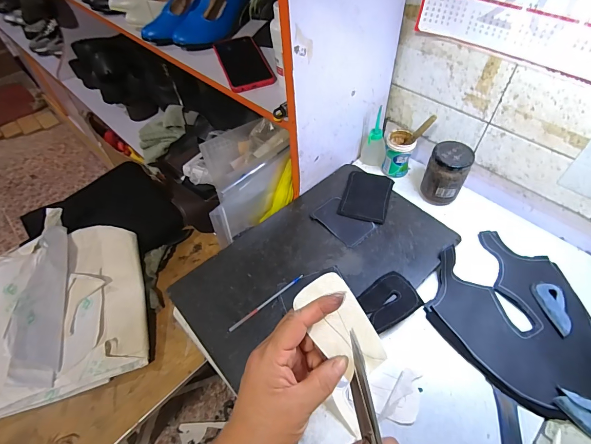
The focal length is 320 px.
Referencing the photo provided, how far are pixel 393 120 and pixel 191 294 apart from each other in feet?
1.676

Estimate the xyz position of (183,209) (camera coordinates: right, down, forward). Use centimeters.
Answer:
(-22.1, -2.5, 65.0)

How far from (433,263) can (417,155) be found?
0.272 m

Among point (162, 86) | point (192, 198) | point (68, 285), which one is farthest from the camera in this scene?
point (162, 86)

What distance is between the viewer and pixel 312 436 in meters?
0.386

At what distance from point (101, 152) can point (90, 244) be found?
158.4 centimetres

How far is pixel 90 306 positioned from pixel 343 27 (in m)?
0.752

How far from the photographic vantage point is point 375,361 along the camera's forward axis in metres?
0.249

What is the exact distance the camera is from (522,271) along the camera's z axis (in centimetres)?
48.0

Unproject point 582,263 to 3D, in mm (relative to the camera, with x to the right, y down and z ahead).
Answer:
(458, 66, 496)

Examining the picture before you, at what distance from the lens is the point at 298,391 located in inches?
9.00

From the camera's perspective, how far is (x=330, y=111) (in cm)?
52.0

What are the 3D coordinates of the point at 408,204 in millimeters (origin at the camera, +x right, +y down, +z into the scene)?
(196, -30, 548)

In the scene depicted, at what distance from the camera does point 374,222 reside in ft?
1.745

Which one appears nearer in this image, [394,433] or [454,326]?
[394,433]

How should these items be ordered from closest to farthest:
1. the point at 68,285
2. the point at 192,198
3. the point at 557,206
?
the point at 557,206, the point at 192,198, the point at 68,285

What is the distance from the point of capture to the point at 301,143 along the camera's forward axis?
0.510 metres

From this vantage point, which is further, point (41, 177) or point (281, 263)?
point (41, 177)

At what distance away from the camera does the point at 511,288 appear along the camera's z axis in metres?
0.469

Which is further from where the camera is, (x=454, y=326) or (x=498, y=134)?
(x=498, y=134)

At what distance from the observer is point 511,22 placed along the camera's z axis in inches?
16.61

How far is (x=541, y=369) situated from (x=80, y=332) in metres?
0.836

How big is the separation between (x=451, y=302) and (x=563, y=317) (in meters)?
0.143
